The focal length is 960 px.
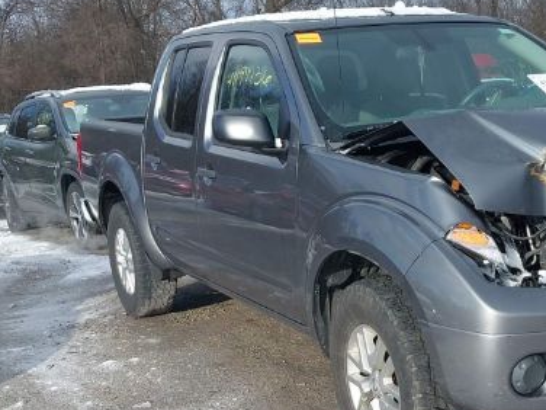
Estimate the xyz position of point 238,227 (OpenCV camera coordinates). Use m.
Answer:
(-0.17, 0.12, 4.89)

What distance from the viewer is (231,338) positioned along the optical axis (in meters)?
6.33

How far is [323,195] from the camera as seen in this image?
13.2 ft

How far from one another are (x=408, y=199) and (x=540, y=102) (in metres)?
1.44

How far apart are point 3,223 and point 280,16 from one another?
32.1 ft

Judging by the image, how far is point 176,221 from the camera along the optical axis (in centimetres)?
576

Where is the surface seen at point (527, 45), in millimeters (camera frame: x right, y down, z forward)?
(1366, -853, 5097)

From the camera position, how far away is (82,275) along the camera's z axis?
9.15 metres

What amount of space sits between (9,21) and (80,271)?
3729 centimetres

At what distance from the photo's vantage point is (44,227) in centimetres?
1249

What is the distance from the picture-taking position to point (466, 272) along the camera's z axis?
10.4 ft

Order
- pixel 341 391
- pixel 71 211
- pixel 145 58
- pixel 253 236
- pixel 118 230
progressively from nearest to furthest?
pixel 341 391 < pixel 253 236 < pixel 118 230 < pixel 71 211 < pixel 145 58

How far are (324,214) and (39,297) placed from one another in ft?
16.0

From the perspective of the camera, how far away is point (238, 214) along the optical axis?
487 centimetres

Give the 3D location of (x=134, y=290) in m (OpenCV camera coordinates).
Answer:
(-0.96, 0.60, 6.79)

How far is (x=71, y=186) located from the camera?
34.4 feet

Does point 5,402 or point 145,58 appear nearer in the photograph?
point 5,402

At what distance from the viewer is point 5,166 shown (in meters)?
12.5

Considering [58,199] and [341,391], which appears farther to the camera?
[58,199]

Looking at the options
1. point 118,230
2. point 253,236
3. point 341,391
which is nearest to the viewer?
point 341,391

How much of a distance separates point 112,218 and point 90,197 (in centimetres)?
75

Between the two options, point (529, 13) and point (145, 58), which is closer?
point (145, 58)

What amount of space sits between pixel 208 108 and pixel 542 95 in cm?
181
